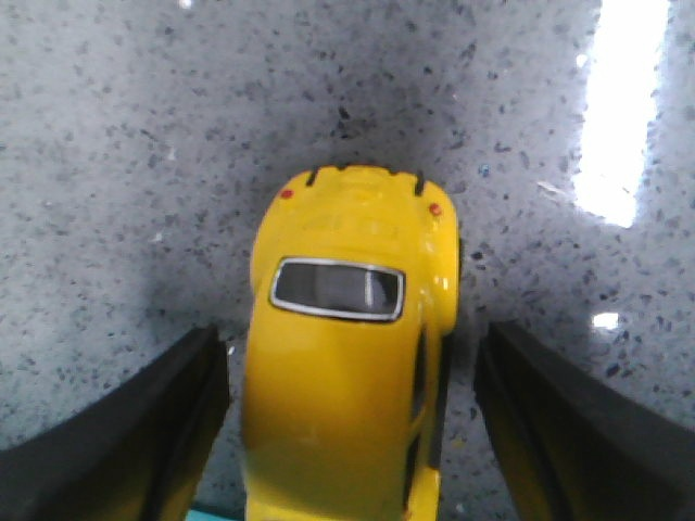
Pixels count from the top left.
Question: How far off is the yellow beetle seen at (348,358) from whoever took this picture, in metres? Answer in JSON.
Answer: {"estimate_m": 0.096}

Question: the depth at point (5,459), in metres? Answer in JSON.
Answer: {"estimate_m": 0.067}

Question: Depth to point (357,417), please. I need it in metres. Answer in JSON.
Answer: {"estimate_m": 0.096}

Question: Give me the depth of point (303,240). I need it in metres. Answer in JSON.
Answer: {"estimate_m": 0.104}

